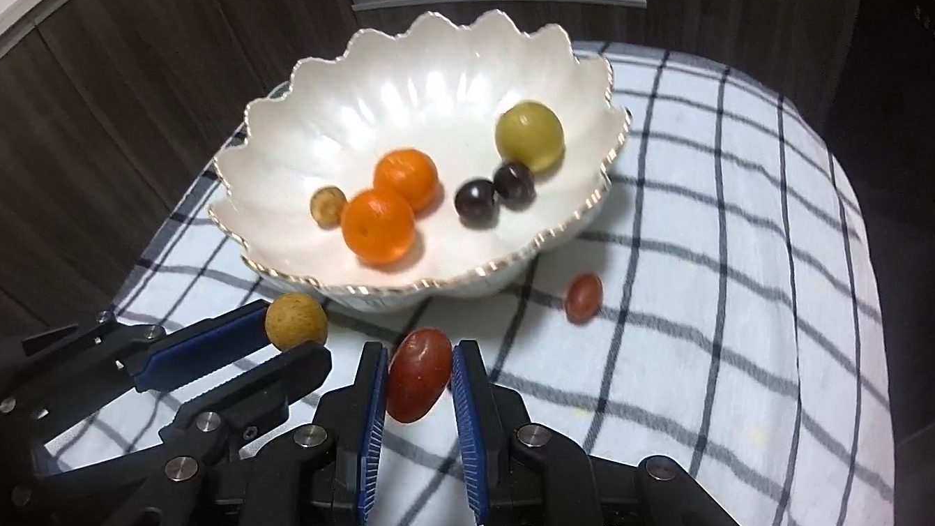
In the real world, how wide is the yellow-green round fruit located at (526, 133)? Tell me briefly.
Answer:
1.9 inches, roughly.
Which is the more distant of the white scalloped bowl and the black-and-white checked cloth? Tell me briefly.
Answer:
The white scalloped bowl, it's more distant.
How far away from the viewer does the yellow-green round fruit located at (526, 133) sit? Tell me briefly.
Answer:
10.3 inches.
